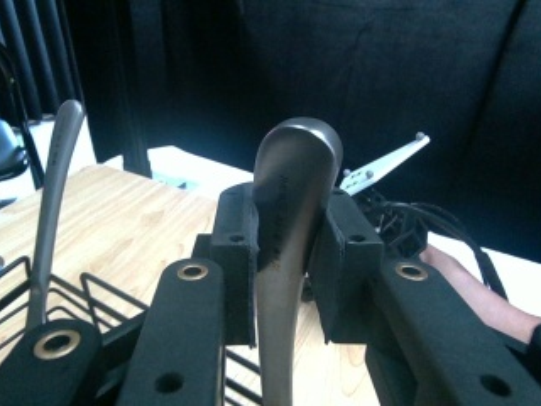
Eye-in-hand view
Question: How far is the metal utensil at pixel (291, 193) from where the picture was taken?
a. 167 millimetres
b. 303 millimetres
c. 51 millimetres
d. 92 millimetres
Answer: d

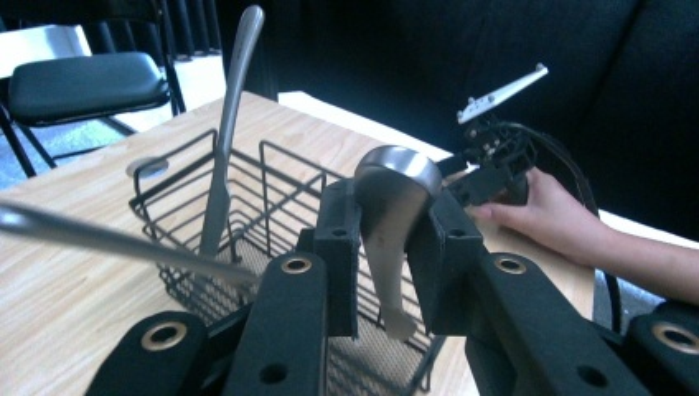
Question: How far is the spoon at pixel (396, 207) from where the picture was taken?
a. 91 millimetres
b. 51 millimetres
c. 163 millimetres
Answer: a

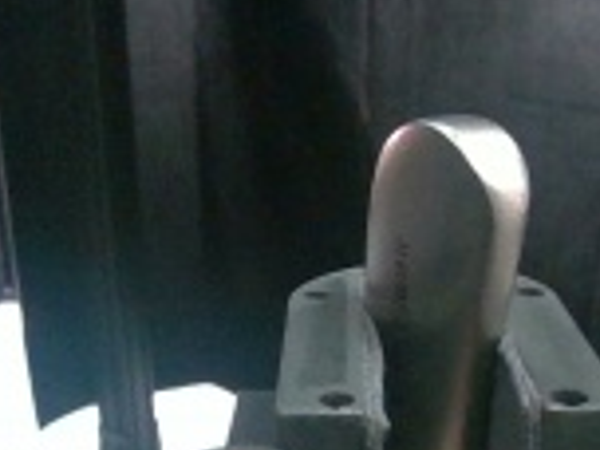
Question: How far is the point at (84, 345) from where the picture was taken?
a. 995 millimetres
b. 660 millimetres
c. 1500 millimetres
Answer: c

